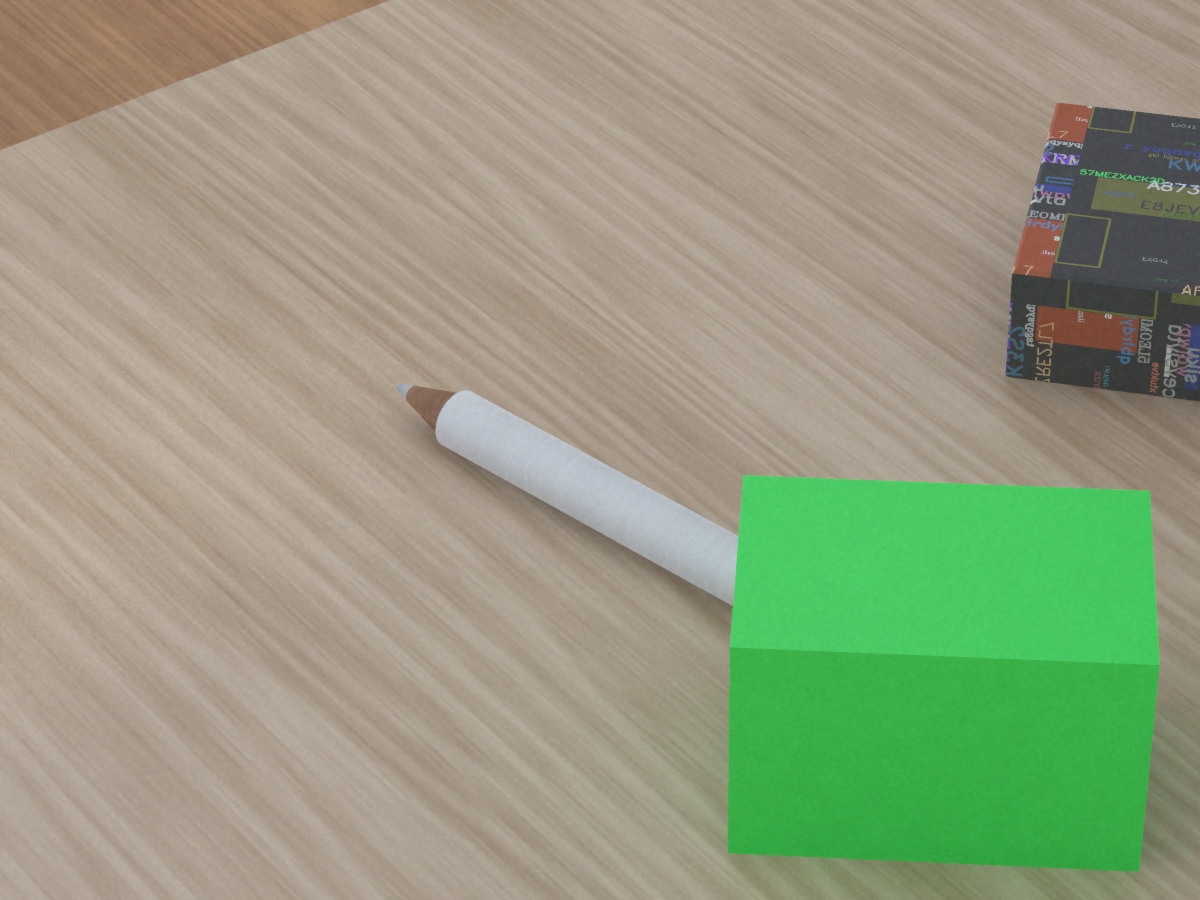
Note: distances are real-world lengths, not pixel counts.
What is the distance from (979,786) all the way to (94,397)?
240 mm

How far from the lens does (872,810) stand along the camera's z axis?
0.74m

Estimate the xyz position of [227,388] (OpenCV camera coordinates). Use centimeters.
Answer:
(-8.3, -1.4, 86.7)

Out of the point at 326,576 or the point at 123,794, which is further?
the point at 326,576

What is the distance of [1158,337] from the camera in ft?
2.79

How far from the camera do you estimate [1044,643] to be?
0.71m

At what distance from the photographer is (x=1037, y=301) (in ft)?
2.79

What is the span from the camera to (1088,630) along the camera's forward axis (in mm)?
718

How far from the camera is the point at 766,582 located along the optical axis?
2.394ft

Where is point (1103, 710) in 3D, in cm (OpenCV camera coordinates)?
(9.3, 4.8, 71.7)

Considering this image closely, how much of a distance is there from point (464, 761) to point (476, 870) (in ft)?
0.10

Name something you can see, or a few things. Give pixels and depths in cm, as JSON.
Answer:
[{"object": "block", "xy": [942, 673], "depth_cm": 71.5}]

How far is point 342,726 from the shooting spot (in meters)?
0.78

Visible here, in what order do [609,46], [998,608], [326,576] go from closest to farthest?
[998,608], [326,576], [609,46]

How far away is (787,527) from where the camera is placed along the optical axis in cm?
74.3

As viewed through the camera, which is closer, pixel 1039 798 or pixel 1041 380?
pixel 1039 798

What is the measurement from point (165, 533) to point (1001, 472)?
0.18 meters

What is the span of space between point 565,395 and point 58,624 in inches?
5.11
